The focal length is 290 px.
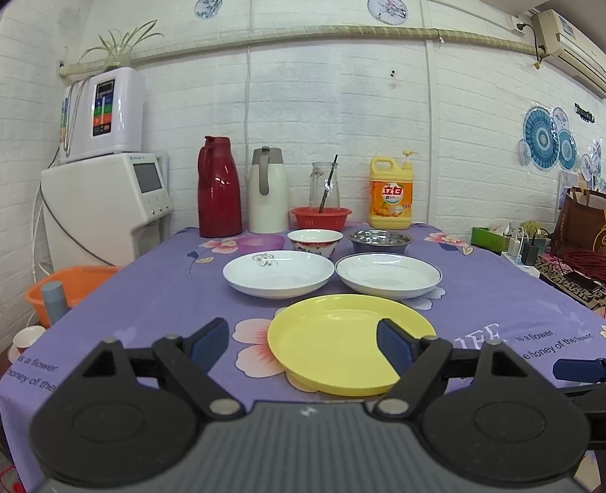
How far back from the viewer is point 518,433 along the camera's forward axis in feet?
0.127

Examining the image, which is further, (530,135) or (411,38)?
(530,135)

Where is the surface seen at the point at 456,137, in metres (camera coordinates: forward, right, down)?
(0.943, 0.589, -0.423)

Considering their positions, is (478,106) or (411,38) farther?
(478,106)

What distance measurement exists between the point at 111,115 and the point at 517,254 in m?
1.342

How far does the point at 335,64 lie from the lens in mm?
859

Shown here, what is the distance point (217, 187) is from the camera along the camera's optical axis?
794 millimetres

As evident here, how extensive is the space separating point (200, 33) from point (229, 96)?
29.5 cm

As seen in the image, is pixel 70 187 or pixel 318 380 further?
pixel 70 187

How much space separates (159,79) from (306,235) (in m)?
0.811

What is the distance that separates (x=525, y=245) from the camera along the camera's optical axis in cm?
69.0

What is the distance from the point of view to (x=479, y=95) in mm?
895

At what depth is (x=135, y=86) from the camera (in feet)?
2.260

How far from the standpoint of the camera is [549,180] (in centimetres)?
100.3

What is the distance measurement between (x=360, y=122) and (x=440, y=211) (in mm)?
452

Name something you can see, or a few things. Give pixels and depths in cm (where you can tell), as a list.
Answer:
- round yellow plastic plate (339, 340): 30.8 cm
- red-patterned white ceramic bowl (314, 242)
- small purple plastic bowl (261, 243): 59.0 cm
- red plastic basket (320, 217): 80.2 cm
- white thermos (267, 191): 78.4 cm
- red thermos (217, 188): 79.4 cm

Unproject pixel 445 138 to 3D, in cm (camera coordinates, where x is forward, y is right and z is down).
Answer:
(94.2, 53.6, -41.2)

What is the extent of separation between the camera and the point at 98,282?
0.726 meters
